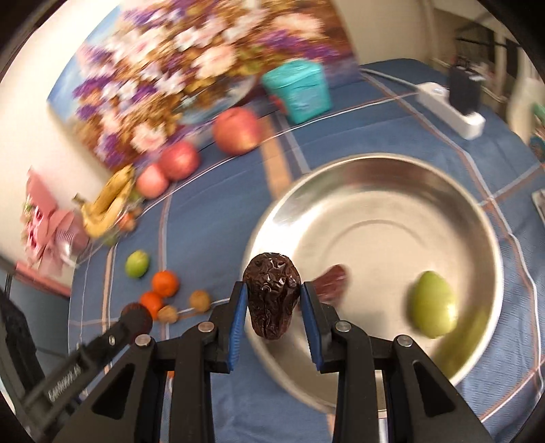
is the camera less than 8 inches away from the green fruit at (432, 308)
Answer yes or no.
yes
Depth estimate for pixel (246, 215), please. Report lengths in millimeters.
254 millimeters
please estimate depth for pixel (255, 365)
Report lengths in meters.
0.176 meters
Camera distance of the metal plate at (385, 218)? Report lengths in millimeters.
186 millimeters
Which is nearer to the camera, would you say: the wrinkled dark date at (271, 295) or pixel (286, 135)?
the wrinkled dark date at (271, 295)
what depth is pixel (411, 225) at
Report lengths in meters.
0.171 meters
